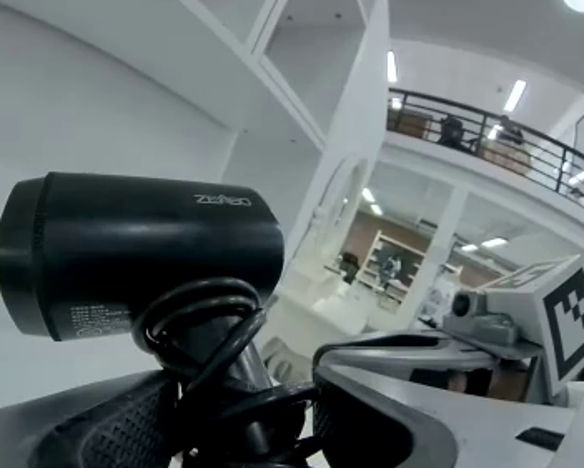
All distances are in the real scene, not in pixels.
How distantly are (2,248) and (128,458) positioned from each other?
0.323 ft

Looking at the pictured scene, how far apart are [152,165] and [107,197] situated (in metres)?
0.430

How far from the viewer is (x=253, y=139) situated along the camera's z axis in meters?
0.581

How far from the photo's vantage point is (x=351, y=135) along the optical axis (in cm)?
136.1

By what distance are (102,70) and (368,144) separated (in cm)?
170.8

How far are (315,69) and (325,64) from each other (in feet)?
0.081

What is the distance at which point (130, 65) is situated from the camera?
1.072 feet

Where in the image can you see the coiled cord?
[243, 448]

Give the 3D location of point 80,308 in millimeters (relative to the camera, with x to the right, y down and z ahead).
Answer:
(-88, 32, 80)

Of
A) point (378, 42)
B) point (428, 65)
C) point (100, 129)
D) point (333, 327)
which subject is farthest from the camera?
point (428, 65)

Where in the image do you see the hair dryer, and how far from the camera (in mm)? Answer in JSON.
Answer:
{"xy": [137, 257], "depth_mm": 89}

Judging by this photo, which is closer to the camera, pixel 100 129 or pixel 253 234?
pixel 253 234

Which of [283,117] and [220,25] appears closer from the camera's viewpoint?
[220,25]

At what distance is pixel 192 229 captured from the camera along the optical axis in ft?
0.333

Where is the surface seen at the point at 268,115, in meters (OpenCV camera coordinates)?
(-0.034, -0.203, 0.412)

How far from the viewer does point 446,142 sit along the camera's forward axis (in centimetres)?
357.4

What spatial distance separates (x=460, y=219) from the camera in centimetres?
327.4

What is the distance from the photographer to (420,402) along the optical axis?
0.075 meters

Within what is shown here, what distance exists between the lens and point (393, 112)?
385.4cm
